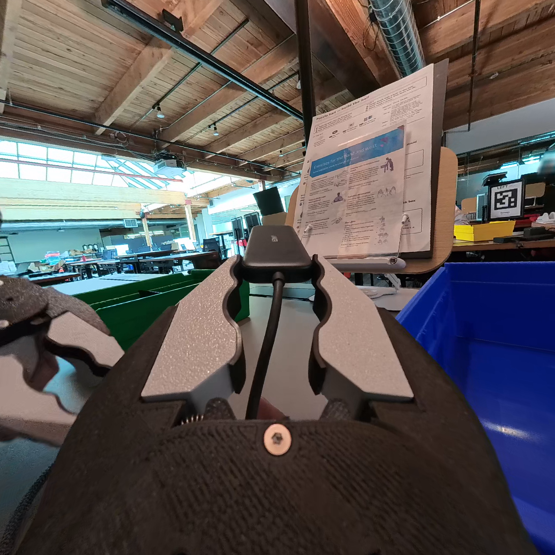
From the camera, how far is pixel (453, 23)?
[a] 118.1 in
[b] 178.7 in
[a]
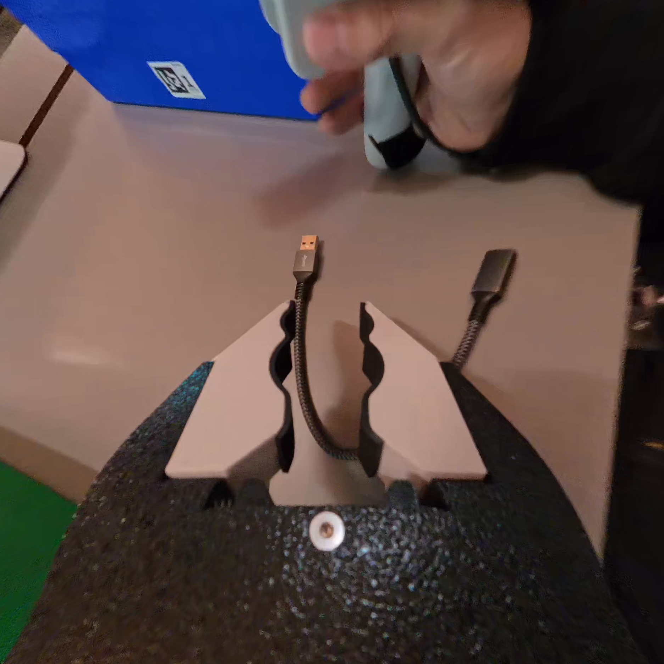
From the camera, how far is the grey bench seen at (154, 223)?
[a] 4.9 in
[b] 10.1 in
[b]
